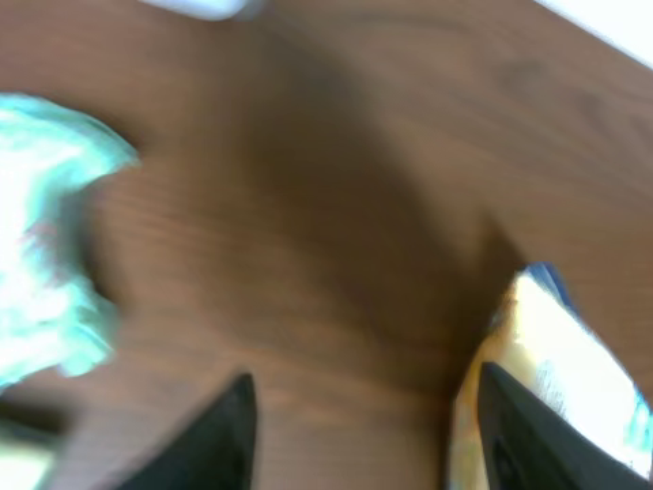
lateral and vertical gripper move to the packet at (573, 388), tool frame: 12.4 centimetres right, 11.1 centimetres down
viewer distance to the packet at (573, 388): 25.4 centimetres
